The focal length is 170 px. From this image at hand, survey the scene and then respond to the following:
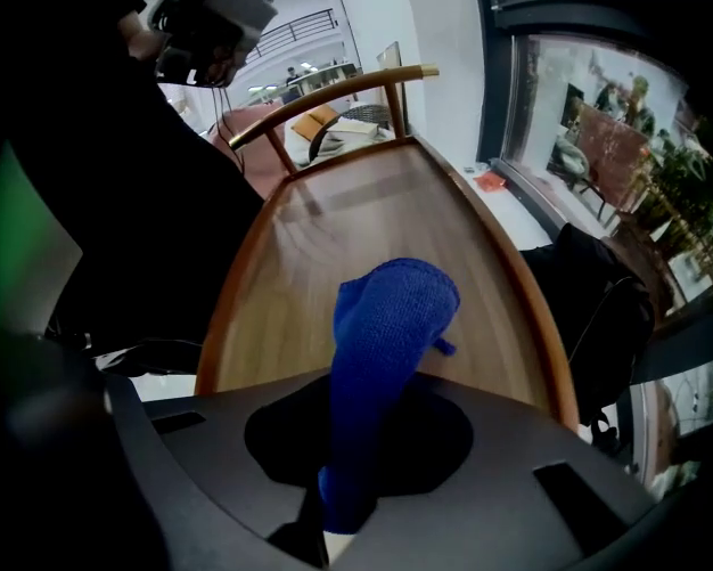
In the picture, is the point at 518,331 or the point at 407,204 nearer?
the point at 518,331

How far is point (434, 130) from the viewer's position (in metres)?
0.506

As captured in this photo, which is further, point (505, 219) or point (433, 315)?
point (505, 219)

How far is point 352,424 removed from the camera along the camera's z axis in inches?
2.69

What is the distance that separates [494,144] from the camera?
477 mm

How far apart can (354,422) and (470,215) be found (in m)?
0.184

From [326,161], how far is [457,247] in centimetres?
30.3

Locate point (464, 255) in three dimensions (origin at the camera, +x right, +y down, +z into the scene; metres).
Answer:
(0.085, -0.023, 0.122)

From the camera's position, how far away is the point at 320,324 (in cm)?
14.2

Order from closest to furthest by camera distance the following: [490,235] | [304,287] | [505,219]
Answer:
[490,235]
[304,287]
[505,219]

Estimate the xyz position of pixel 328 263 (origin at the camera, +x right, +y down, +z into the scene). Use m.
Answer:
(-0.028, -0.022, 0.173)

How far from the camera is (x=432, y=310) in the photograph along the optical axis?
0.073 metres

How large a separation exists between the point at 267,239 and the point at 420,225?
0.212 m

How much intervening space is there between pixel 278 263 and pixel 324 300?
0.297ft

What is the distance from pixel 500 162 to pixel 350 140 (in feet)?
2.288

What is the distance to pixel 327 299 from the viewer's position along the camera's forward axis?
0.152 meters

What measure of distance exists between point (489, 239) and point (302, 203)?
0.849 ft

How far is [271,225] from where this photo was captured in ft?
0.832

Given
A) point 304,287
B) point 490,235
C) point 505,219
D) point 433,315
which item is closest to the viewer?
point 433,315

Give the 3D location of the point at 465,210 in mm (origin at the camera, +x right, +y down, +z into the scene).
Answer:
(107, -74, 144)

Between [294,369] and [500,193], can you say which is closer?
[294,369]

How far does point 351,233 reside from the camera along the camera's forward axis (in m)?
0.184

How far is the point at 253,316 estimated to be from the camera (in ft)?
0.563
